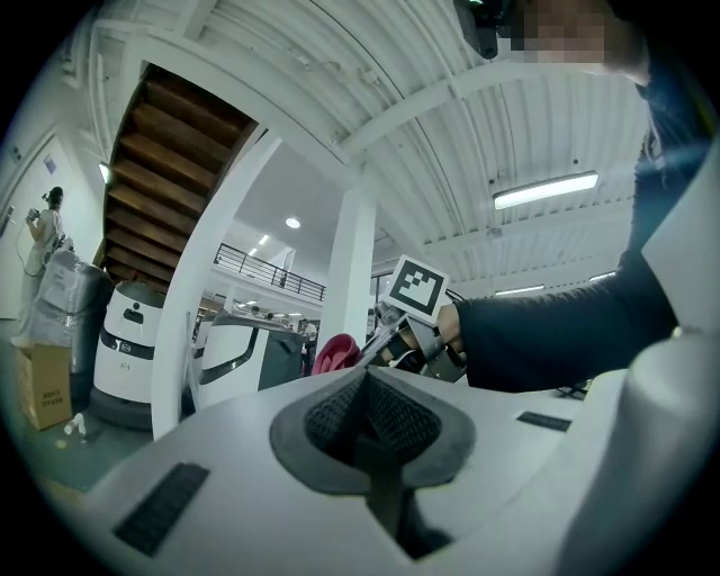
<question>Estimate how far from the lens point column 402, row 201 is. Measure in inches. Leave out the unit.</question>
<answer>78.4</answer>
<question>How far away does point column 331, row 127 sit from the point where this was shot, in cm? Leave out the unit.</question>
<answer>118.7</answer>
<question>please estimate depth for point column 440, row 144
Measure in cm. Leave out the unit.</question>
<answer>123.7</answer>
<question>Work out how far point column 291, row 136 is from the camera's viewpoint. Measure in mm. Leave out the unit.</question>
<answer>1054</answer>
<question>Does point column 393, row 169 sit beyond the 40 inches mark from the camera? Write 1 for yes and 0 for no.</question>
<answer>1</answer>
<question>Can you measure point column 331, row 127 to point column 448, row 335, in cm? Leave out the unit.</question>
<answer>179.2</answer>
